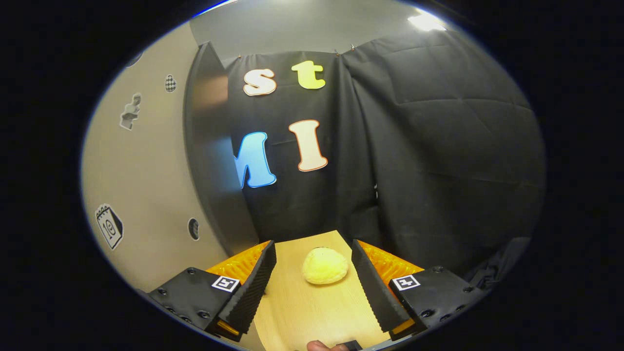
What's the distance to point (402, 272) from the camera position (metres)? about 0.075 m
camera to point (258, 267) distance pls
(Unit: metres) about 0.095 m
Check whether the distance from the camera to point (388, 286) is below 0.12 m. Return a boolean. true
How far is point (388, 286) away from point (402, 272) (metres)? about 0.021 m
